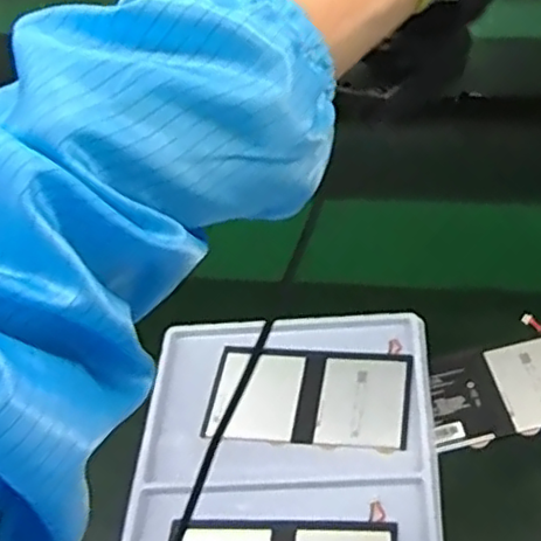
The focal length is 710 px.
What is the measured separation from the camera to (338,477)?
565 millimetres

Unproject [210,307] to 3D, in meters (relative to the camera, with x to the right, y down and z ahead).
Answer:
(-0.055, 0.036, 0.695)

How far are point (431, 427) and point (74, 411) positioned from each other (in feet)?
1.368

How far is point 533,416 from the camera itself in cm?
57.3

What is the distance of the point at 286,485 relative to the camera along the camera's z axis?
566mm

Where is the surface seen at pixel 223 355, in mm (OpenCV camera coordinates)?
(-41, 79, 663)

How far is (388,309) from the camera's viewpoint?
0.664 metres

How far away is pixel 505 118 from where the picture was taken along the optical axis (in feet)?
2.746

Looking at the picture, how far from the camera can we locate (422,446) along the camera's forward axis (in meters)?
0.567

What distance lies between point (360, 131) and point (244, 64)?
2.200 feet

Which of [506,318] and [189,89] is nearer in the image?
[189,89]

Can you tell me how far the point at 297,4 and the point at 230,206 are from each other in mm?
80

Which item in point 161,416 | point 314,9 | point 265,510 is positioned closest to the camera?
point 314,9

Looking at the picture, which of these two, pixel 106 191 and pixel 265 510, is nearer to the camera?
pixel 106 191

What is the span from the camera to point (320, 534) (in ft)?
1.761

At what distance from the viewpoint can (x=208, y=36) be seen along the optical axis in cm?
24.7

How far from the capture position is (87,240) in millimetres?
240

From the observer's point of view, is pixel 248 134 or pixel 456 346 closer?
pixel 248 134

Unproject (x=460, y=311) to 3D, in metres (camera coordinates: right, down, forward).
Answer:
(0.181, 0.039, 0.655)

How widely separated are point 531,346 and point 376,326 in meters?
0.142

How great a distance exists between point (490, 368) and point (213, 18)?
0.458m

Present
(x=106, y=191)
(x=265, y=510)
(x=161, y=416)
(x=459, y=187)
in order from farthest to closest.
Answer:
(x=459, y=187) > (x=161, y=416) > (x=265, y=510) > (x=106, y=191)

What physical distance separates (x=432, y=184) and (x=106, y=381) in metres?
0.699
